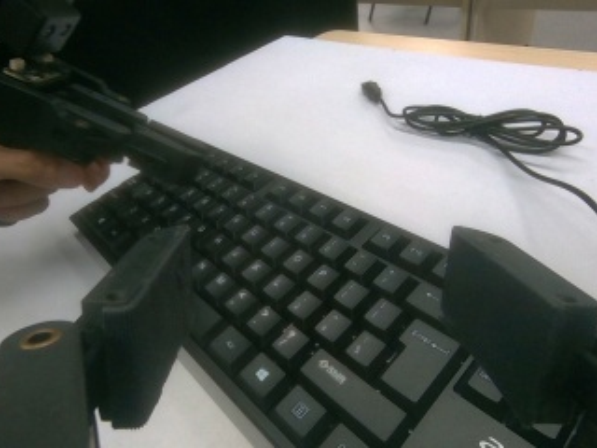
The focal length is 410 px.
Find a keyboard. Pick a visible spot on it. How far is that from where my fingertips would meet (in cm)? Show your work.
Where the fingertips would meet: at (313, 255), depth ≈ 11.2 cm
Keyboard: at (321, 342), depth ≈ 18.5 cm
Ahead = object depth − fingertip depth = 18.5 − 11.2 = 7.3 cm
Right of the fingertips ≈ 1.0 cm
Down from the fingertips ≈ 4.5 cm
Total distance = √(ahead² + right² + down²) = √(7.3² + 1.0² + 4.5²) = 8.6 cm
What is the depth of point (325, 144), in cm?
35.1
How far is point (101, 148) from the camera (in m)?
0.222
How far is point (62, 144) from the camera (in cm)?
22.0
